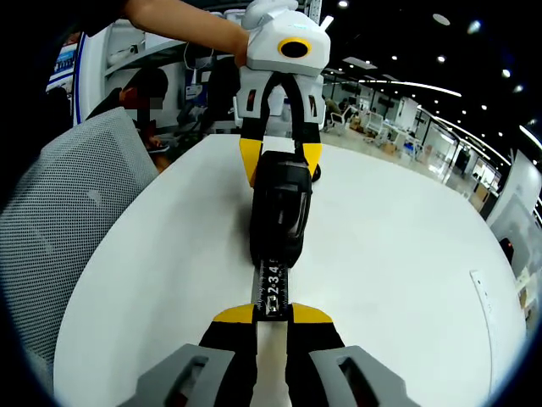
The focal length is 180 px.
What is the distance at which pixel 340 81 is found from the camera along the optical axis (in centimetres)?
392.8

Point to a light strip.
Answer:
(415, 84)

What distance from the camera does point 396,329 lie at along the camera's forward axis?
4.40 inches

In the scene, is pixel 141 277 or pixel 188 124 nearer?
pixel 141 277

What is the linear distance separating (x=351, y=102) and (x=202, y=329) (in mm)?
5876

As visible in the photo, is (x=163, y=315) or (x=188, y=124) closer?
(x=163, y=315)

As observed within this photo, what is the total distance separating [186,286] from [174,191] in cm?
15.9

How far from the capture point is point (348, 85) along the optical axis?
3.896 meters

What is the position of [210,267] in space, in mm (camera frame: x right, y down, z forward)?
(-56, 46, 151)

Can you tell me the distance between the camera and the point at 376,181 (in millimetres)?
338

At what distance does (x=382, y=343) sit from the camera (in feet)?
0.338

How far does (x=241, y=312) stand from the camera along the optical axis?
0.288 ft

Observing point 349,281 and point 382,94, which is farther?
point 382,94

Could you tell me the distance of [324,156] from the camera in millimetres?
401

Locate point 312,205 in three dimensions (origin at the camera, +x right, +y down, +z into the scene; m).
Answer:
(0.053, -0.015, 0.238)

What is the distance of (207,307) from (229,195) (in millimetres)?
155

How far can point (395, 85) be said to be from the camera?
3232 millimetres

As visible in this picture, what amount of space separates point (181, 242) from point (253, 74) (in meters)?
0.188
